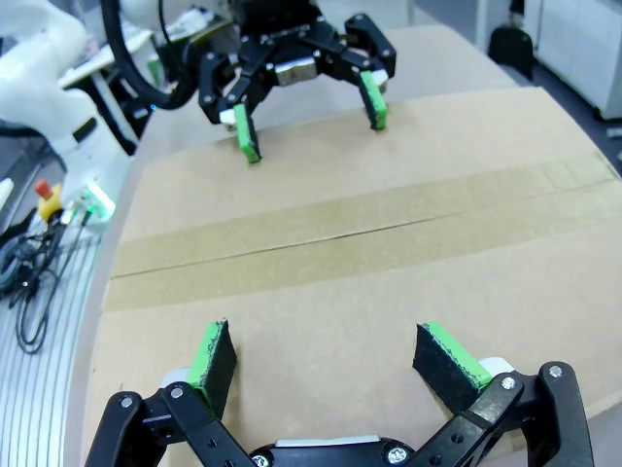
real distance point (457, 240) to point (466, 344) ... 5.8 centimetres
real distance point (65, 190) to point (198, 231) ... 57.5 centimetres
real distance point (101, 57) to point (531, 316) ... 187.7 centimetres
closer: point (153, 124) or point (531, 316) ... point (531, 316)
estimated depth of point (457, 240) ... 17.3 centimetres
